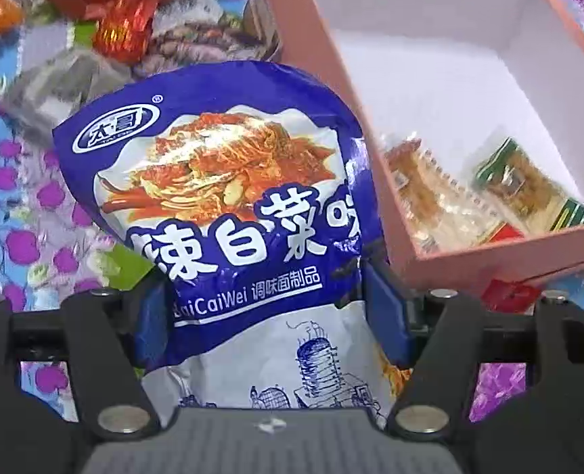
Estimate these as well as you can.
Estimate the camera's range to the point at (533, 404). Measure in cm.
About 6.4 cm

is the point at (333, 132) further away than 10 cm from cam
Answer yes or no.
Yes

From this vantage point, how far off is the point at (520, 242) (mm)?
About 262 mm

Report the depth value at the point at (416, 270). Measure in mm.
About 254 mm

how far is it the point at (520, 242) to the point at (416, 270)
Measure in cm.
About 6.5 cm

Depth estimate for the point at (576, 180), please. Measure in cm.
About 48.9 cm

